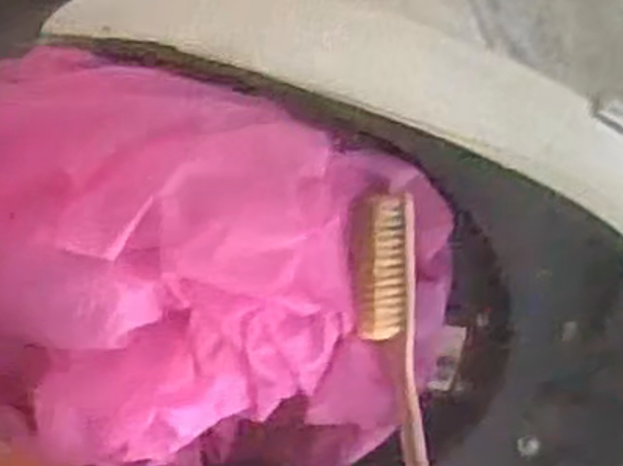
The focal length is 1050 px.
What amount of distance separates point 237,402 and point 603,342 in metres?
0.233

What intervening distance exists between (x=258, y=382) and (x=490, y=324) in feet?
0.526

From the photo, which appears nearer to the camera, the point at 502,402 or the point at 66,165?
the point at 66,165

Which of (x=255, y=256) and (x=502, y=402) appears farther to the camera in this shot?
(x=502, y=402)

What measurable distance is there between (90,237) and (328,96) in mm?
187

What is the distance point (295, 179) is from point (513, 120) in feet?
0.611

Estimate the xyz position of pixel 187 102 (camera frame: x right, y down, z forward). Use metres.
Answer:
(-0.075, -0.078, 0.628)

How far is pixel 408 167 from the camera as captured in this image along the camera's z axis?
2.223 feet

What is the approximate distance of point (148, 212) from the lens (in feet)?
1.941

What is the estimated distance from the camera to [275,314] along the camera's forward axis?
625 mm

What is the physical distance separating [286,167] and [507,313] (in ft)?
0.580

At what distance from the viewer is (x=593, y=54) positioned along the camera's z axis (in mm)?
1440

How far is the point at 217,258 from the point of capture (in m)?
0.599

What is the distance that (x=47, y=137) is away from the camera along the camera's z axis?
0.611m

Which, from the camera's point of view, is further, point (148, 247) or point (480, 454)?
point (480, 454)

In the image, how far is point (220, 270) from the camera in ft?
1.976

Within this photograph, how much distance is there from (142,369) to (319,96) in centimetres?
20.7

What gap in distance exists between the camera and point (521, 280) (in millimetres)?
683

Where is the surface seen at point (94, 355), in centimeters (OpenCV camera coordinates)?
(-13.0, 7.3, 61.7)

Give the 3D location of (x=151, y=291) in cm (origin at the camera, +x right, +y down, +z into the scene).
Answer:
(-9.5, 3.5, 61.7)

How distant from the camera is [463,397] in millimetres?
711
